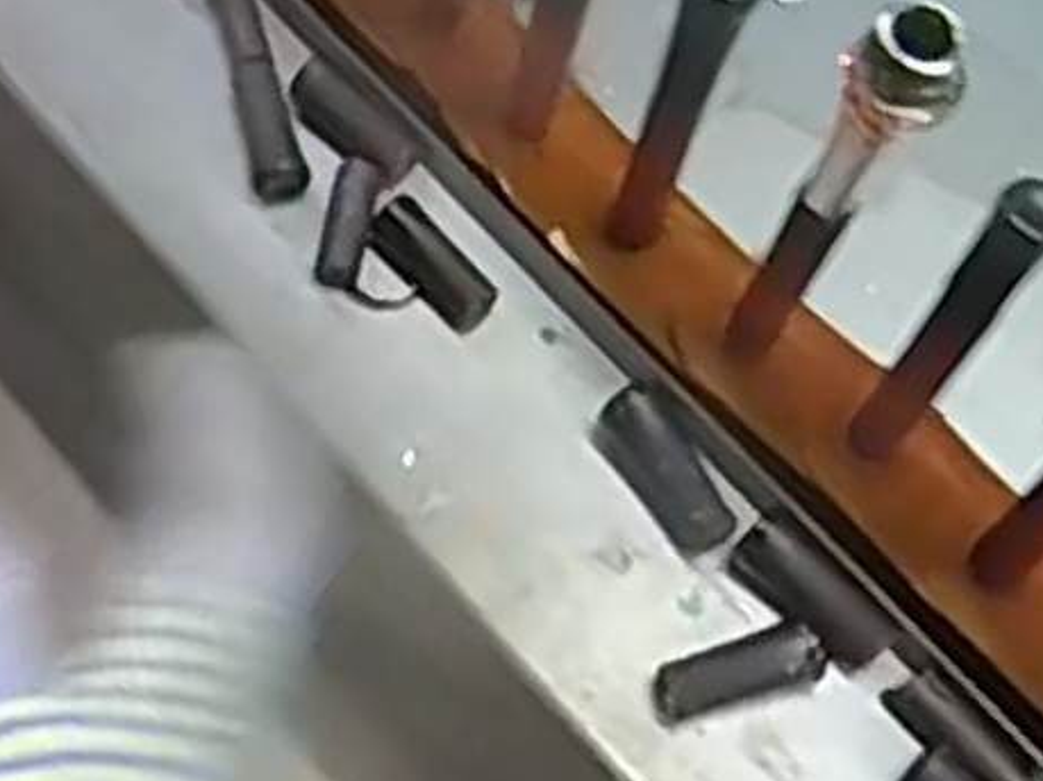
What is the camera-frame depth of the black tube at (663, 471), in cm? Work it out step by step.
Edge pixels: (611, 397), (726, 543)
Real span across the view ~ 5.7 cm
Span in pixels = sqrt((726 - 611)**2 + (543 - 397)**2) = 186 px
Focal length ~ 1750 px
Depth = focal length * real span / span in pixels = 1750 * 5.7 / 186 = 53.6 cm
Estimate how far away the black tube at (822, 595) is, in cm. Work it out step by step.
Edge pixels: (741, 535), (882, 652)
Real span across the view ~ 5.5 cm
Span in pixels = sqrt((882 - 741)**2 + (652 - 535)**2) = 183 px
Depth = focal length * real span / span in pixels = 1750 * 5.5 / 183 = 52.6 cm
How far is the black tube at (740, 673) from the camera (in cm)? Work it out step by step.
Edge pixels: (651, 698), (824, 649)
Real span across the view ~ 5.2 cm
Span in pixels = sqrt((824 - 651)**2 + (698 - 649)**2) = 180 px
Depth = focal length * real span / span in pixels = 1750 * 5.2 / 180 = 50.6 cm
